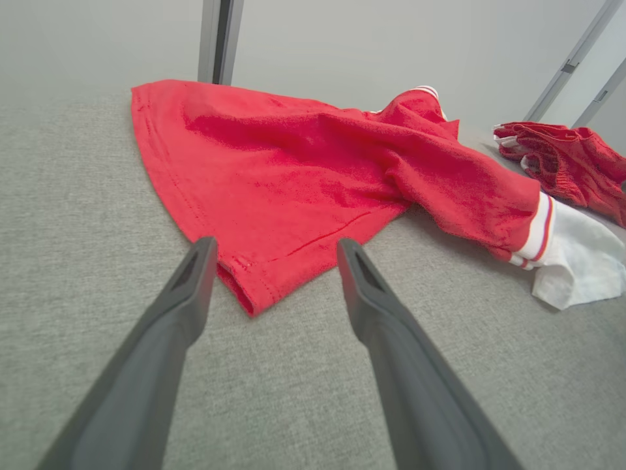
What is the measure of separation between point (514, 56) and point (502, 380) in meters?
1.045

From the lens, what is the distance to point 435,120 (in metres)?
0.363

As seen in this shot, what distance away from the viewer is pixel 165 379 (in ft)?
0.219

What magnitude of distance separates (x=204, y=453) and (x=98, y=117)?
0.859 feet

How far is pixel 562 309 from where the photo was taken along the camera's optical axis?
0.781 ft

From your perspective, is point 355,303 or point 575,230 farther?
point 575,230

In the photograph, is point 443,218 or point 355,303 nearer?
point 355,303

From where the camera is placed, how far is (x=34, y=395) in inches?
4.21

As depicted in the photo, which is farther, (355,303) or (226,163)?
(226,163)

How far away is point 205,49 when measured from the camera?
0.593 metres

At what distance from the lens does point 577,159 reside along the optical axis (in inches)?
14.94

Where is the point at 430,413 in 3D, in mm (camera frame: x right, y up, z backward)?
(21, -32, -59)

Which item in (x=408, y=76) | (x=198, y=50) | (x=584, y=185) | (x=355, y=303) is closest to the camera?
(x=355, y=303)

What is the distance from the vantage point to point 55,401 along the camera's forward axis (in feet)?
0.355

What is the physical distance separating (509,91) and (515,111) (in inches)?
4.21

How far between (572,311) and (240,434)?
246 mm

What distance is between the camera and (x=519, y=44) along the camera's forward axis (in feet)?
2.924

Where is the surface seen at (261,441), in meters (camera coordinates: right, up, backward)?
(-0.019, -0.079, -0.124)

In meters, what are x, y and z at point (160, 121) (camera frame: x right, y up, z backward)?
(-0.124, 0.094, -0.252)

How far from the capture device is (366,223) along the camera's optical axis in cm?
22.4

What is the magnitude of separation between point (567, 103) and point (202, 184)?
4.548 ft

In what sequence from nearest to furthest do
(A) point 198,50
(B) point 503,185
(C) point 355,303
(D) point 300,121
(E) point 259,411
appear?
(C) point 355,303, (E) point 259,411, (B) point 503,185, (D) point 300,121, (A) point 198,50

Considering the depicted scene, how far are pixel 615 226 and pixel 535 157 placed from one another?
0.123 meters
